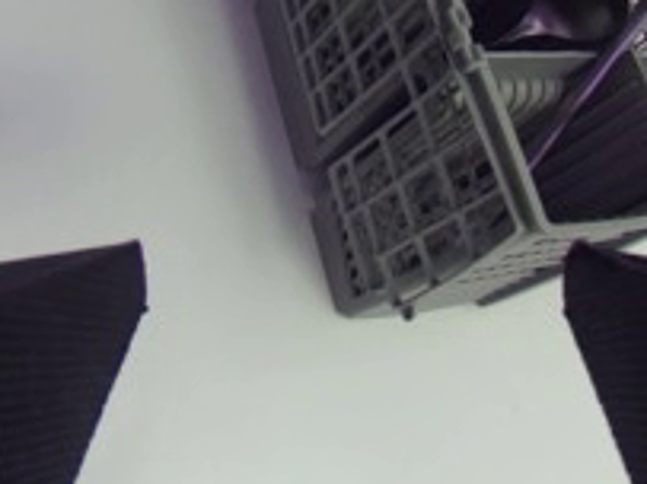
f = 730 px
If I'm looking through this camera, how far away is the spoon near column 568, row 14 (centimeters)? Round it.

23 cm

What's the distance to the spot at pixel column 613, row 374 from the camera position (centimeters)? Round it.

9 cm

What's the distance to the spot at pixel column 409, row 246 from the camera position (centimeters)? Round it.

22 cm

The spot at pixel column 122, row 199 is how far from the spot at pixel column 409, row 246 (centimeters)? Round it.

11 cm

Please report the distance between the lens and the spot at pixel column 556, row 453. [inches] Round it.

12 in

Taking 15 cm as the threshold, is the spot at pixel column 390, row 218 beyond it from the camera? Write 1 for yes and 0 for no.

1

